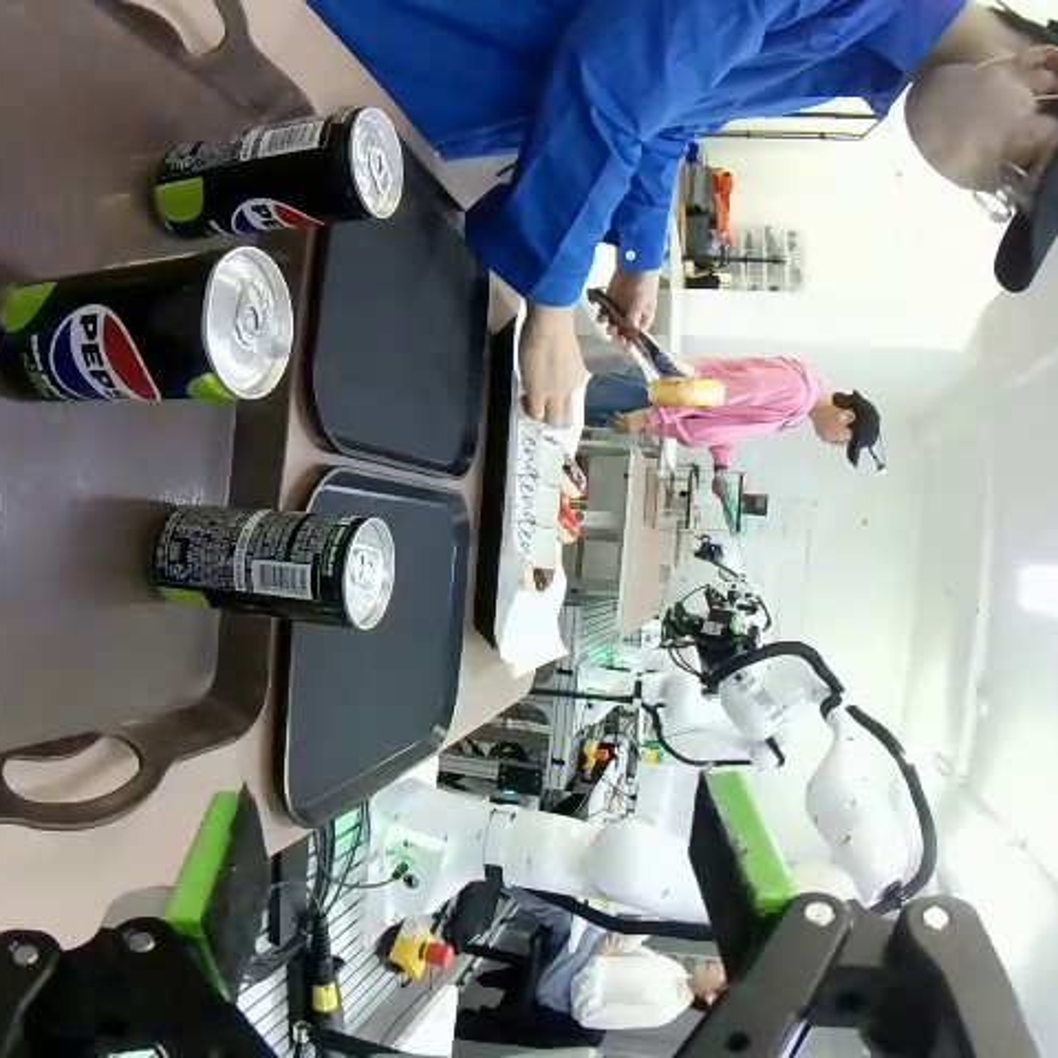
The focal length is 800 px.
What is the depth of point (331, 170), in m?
0.313
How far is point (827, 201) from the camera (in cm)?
420.7
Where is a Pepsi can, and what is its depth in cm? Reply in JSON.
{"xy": [278, 563], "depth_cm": 35.1}
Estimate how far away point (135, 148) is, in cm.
33.7
